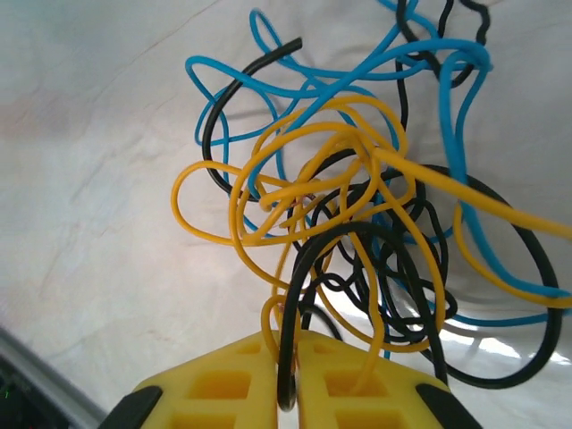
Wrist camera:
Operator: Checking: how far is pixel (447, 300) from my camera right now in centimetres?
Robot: 10.4 centimeters
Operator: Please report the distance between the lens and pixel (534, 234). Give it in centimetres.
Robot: 9.2 centimeters
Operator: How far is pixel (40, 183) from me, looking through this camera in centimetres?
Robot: 27.6 centimeters
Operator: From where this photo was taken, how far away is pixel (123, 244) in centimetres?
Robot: 21.7 centimeters
